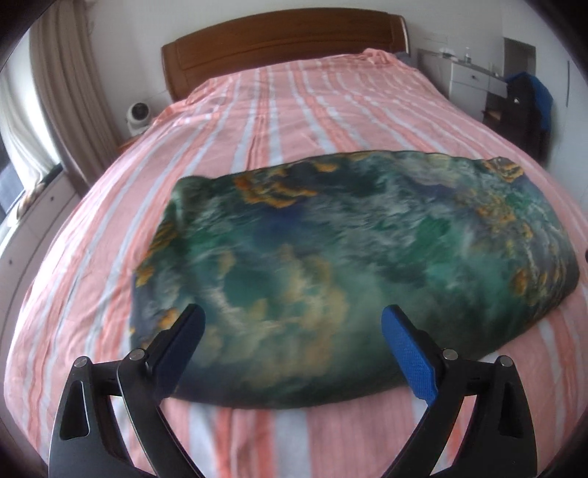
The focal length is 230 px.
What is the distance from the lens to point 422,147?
16.82 inches

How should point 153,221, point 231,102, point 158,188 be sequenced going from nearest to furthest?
1. point 153,221
2. point 158,188
3. point 231,102

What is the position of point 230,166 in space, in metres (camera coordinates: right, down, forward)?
(-0.126, -0.160, 0.438)

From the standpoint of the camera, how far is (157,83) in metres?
1.278

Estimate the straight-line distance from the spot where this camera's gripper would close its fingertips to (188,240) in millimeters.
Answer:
130

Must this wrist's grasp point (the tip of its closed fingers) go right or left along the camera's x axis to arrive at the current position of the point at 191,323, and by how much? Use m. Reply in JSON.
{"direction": "left", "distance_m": 0.048}

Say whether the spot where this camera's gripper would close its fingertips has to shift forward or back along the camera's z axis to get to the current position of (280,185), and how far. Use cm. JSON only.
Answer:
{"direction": "forward", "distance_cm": 11.5}

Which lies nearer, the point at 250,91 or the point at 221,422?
the point at 221,422

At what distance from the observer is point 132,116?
1.272 metres

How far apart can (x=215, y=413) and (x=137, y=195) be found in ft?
1.539

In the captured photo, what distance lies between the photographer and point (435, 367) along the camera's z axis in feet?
0.190

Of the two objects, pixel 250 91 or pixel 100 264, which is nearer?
pixel 100 264

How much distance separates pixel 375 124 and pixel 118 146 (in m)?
2.111

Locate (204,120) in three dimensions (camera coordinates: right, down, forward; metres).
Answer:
(-0.351, -0.499, 0.768)

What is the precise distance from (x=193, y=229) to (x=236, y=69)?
1.578 metres

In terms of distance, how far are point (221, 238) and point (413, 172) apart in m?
0.226

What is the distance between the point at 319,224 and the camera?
0.198 metres

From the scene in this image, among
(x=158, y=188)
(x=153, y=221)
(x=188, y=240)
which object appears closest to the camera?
(x=188, y=240)

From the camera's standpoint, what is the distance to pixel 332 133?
1.662 ft

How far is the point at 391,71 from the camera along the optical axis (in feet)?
3.409

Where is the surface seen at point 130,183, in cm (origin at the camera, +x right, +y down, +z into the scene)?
(-42.0, -15.8, 46.5)

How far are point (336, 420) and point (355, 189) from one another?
22.0 cm

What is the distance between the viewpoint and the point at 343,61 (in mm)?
1070

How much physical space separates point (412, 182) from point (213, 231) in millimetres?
216

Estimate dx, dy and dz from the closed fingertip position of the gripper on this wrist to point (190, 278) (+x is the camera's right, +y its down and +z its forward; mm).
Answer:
(-83, -7, 41)

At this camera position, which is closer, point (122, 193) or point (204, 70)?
point (122, 193)

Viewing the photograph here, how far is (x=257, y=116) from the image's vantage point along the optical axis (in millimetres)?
695
